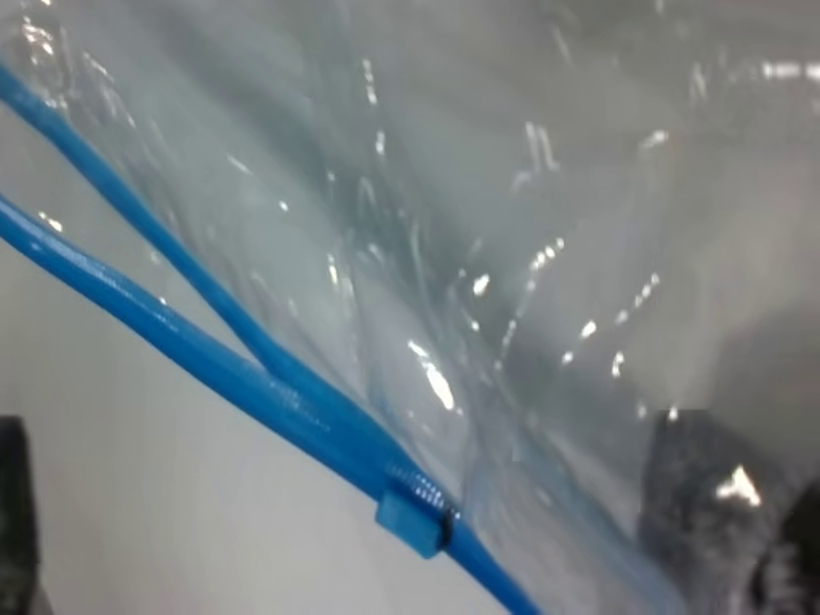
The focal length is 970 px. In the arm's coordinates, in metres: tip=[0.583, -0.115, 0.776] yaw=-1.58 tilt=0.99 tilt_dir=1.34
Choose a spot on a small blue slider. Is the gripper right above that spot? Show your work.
Small blue slider: at (412, 521)
Going straight down, the gripper lands at: (579, 396)
Gap right in the picture ≈ -0.009 m
Gap up in the picture ≈ -0.016 m
Picture right, in the arm's axes = (cos(yaw), sin(yaw)) = (cos(-1.58), sin(-1.58)) = (-0.009, -1.000)
Picture up, in the arm's axes = (-sin(yaw), cos(yaw)) = (1.000, -0.009)
Move = gap right * picture right + gap up * picture up = -0.009 * (-0.009, -1.000) + (-0.016) * (1.000, -0.009) = (-0.016, 0.009) m
New position = tip + move = (0.583, -0.115) + (-0.016, 0.009) = (0.567, -0.106) m
Distance to move = sqrt((-0.016)^2 + 0.009^2) = 0.018 m
Lined up (within 0.02 m)? 0.018 < 0.02, so yes
